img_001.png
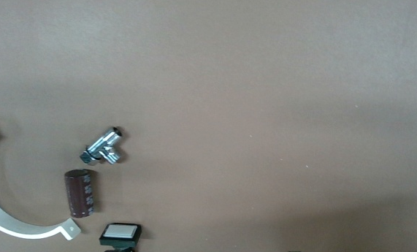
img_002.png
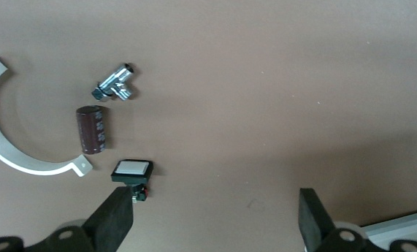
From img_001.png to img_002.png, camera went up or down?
down

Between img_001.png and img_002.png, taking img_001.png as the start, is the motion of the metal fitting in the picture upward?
yes

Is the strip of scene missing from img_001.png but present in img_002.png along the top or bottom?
bottom

